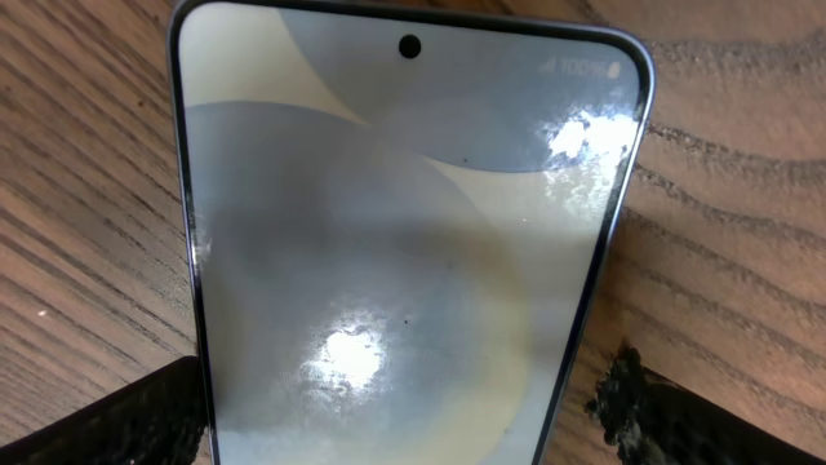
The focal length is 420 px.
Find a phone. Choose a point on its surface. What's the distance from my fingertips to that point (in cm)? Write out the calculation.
Where the fingertips would meet: pixel (410, 381), depth ~ 9.5 cm
Phone: pixel (408, 140), depth ~ 7.1 cm
Ahead = object depth - fingertip depth = 7.1 - 9.5 = -2.4 cm
Right of the fingertips ~ 0.0 cm
Down from the fingertips ~ -4.9 cm
Straight-line distance = sqrt(ahead**2 + right**2 + down**2) = sqrt((-2.4)**2 + 0.0**2 + (-4.9)**2) = 5.5 cm
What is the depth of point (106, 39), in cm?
7.1
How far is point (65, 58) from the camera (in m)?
0.072
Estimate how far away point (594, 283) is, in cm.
8.1
